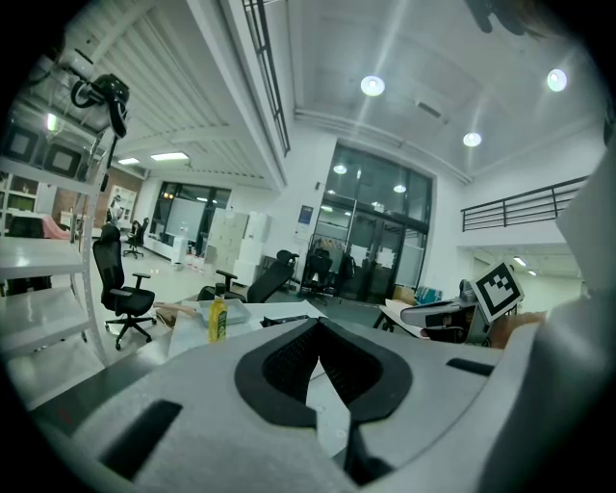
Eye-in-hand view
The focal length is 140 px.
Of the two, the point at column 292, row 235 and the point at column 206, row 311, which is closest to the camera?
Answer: the point at column 206, row 311
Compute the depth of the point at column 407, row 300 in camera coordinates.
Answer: 333 cm
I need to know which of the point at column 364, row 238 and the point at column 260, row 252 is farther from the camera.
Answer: the point at column 364, row 238
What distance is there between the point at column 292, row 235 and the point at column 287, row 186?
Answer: 130 cm
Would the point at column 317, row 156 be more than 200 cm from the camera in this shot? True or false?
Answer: true
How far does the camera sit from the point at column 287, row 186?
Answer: 357 cm
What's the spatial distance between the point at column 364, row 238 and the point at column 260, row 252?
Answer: 269 cm
